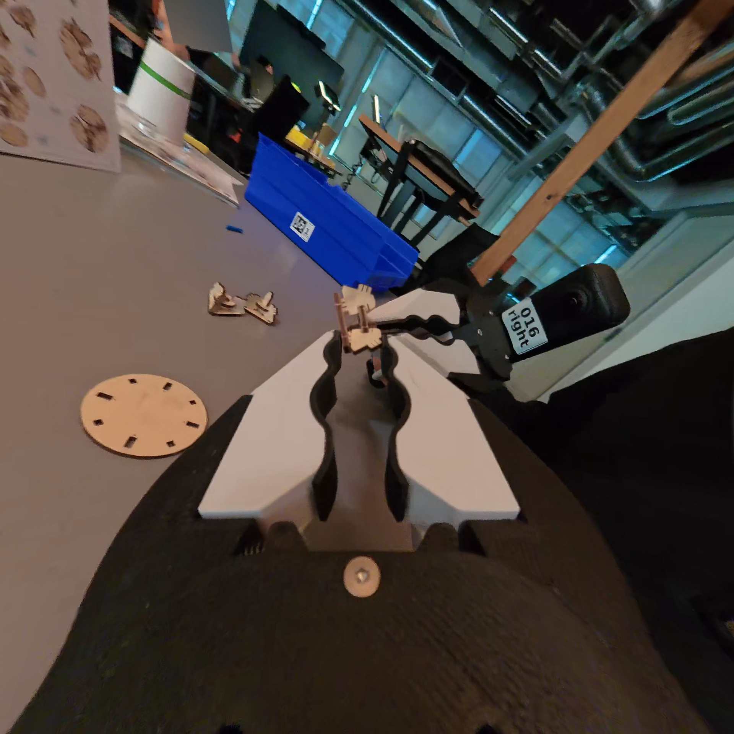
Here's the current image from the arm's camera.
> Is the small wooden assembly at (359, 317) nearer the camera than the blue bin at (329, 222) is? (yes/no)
Yes
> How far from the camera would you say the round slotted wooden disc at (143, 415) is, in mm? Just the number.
154
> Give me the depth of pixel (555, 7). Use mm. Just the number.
3034
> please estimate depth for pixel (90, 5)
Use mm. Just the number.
267
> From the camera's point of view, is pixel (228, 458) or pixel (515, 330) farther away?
pixel (515, 330)
